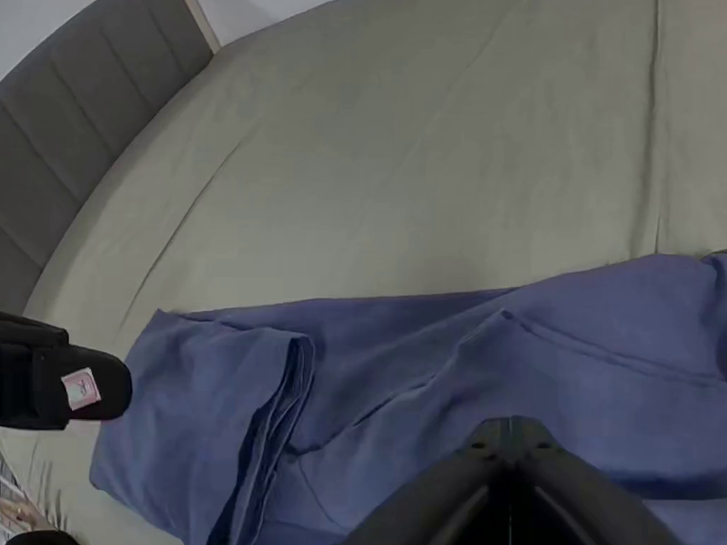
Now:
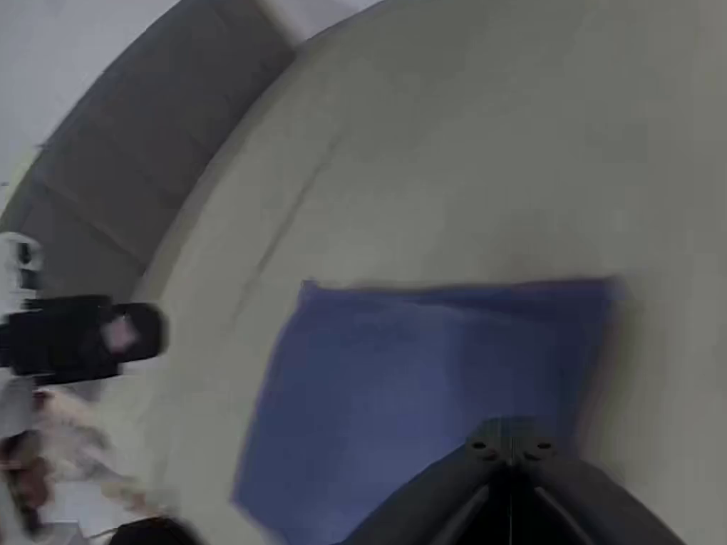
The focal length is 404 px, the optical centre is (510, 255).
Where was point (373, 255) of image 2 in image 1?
[260, 265]
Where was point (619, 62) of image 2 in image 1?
[515, 86]
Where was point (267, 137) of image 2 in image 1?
[173, 141]
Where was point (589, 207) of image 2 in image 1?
[468, 224]
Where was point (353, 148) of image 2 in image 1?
[252, 158]
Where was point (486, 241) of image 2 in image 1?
[367, 255]
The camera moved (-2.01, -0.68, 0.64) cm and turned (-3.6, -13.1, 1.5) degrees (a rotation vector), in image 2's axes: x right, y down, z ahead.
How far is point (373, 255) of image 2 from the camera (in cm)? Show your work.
Match in image 1: (260, 265)
Lens distortion: too large to triangulate
Depth by eye ≈ 33.4 cm
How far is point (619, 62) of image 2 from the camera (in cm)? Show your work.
Match in image 1: (515, 86)
Lens distortion: too large to triangulate
Depth by eye ≈ 36.7 cm
